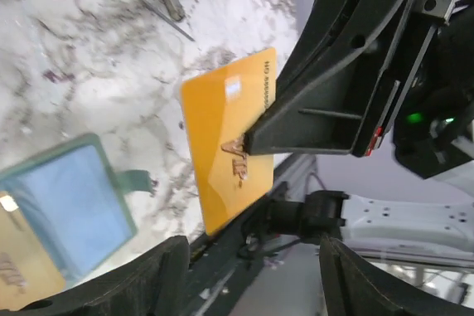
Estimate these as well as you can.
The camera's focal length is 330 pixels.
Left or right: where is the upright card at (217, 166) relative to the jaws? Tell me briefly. With respect to the fingers, the upright card at (217, 166) is located on the left.
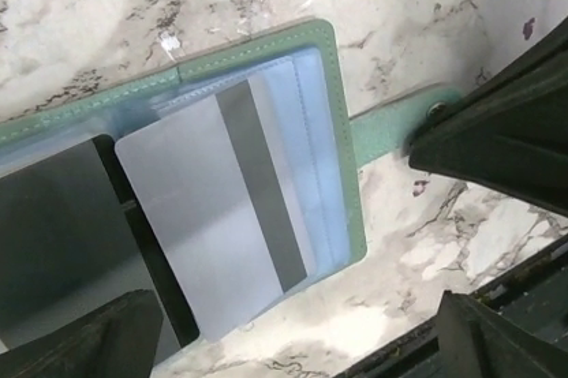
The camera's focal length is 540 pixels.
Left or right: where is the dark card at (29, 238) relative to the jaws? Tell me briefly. With respect to the fingers, the dark card at (29, 238) is located on the left.
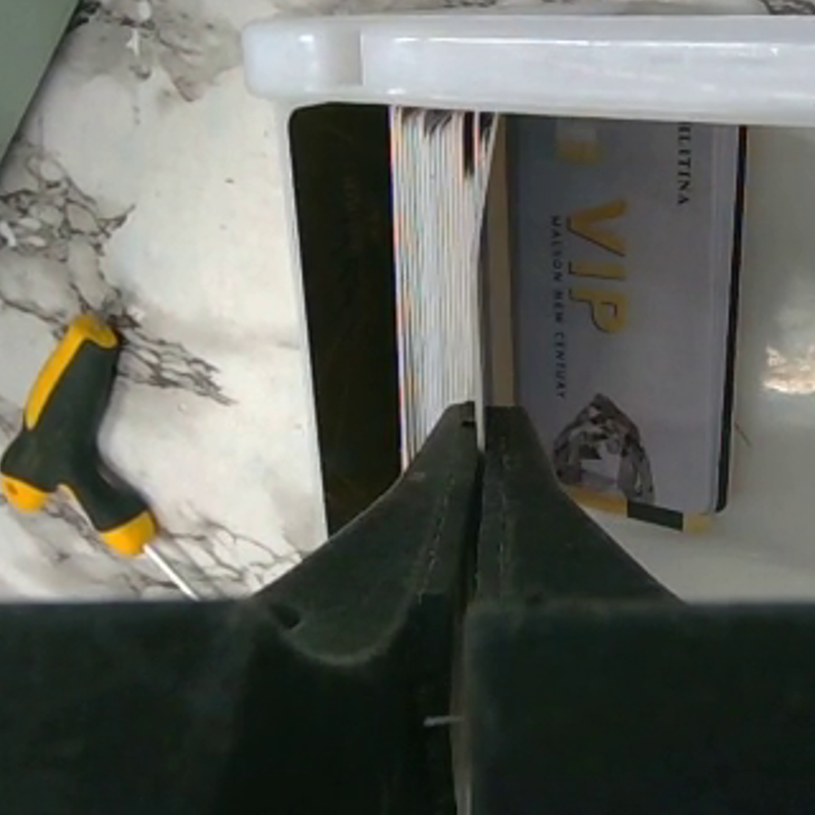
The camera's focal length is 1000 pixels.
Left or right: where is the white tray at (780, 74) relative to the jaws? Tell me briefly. With respect to the fingers, the white tray at (780, 74) is located on the right.
